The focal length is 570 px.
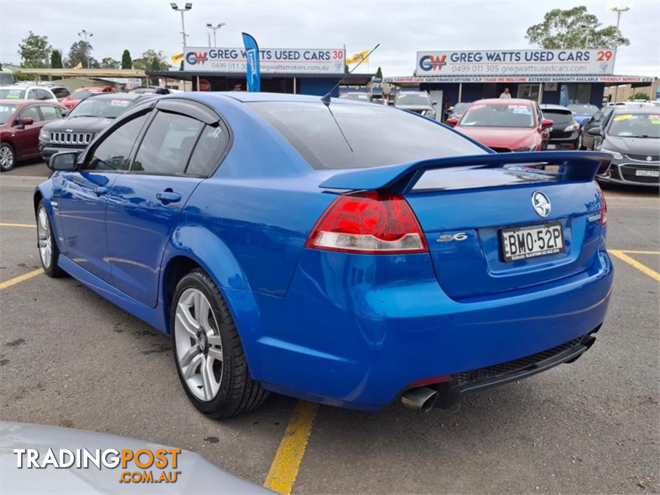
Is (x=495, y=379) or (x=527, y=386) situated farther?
(x=527, y=386)

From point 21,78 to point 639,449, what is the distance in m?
71.0

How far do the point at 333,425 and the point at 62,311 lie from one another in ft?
8.17

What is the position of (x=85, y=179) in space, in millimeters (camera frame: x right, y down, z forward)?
(-1683, -468, 3924)

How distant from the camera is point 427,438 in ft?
8.73

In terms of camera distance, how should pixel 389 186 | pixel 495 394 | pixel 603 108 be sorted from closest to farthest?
pixel 389 186, pixel 495 394, pixel 603 108

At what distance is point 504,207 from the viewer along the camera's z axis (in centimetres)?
233

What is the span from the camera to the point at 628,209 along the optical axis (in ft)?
30.4

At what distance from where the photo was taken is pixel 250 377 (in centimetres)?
256

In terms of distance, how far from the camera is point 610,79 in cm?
3341

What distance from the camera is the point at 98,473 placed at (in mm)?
1375

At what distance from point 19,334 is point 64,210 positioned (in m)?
0.99

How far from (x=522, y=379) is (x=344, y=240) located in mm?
1160

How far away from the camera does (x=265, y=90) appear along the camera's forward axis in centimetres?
3841

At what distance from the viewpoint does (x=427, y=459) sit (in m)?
2.51

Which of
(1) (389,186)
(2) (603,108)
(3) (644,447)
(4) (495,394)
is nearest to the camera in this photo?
(1) (389,186)

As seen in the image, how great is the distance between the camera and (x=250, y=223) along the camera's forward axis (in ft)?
7.95

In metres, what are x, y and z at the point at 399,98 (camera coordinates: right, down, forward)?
(2.81, -5.98, 22.94)

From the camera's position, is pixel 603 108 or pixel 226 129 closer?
pixel 226 129

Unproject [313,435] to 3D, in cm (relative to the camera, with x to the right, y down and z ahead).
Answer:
(-8, 89, 269)

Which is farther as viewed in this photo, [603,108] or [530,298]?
[603,108]

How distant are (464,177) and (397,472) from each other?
4.26 ft

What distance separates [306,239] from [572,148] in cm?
1408
